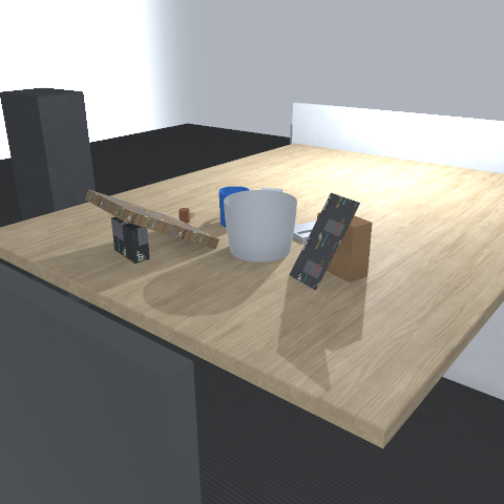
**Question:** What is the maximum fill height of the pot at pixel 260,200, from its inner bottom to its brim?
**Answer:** 3.9 inches

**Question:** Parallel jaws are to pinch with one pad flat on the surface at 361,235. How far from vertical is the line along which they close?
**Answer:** 90 deg

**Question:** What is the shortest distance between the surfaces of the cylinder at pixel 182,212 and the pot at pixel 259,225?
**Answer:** 6.7 inches

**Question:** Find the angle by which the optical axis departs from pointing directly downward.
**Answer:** 67 deg

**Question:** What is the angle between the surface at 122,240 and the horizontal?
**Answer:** 90 deg

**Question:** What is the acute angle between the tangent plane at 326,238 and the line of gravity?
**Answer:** 33 deg

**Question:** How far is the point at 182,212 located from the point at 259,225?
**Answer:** 11.9 inches

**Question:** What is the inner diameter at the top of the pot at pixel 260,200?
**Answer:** 5.7 inches

